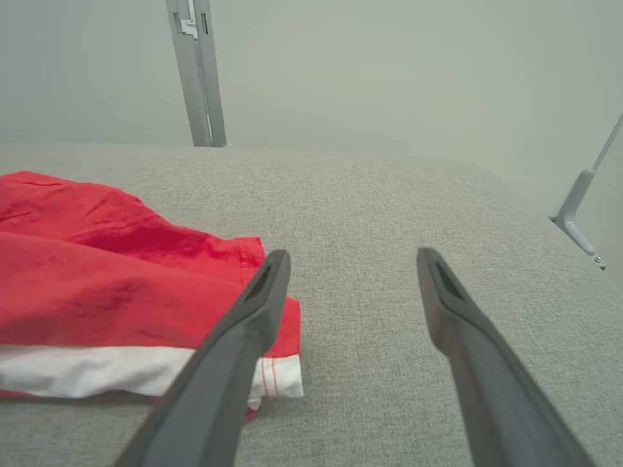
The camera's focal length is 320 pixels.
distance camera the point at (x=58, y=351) It's roughly 15.7 cm from the lens.
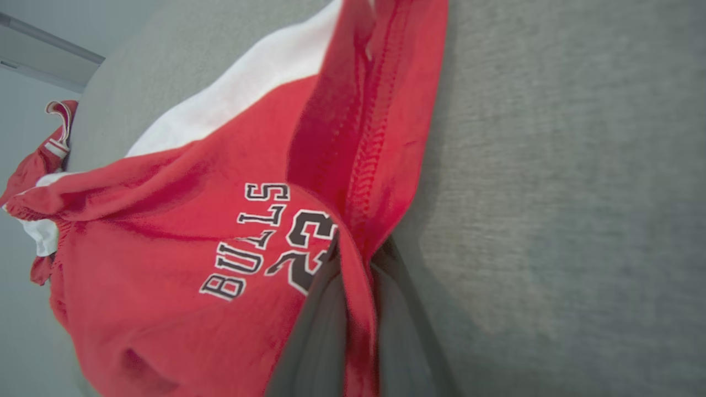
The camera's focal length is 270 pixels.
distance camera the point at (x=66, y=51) It's roughly 75.8 cm from the lens.
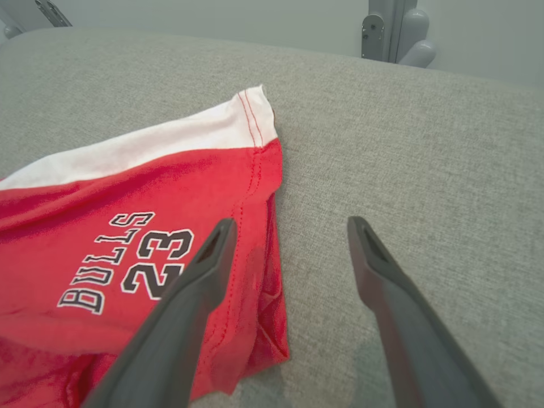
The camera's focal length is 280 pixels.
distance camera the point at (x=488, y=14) It's roughly 33.8 cm from the lens.
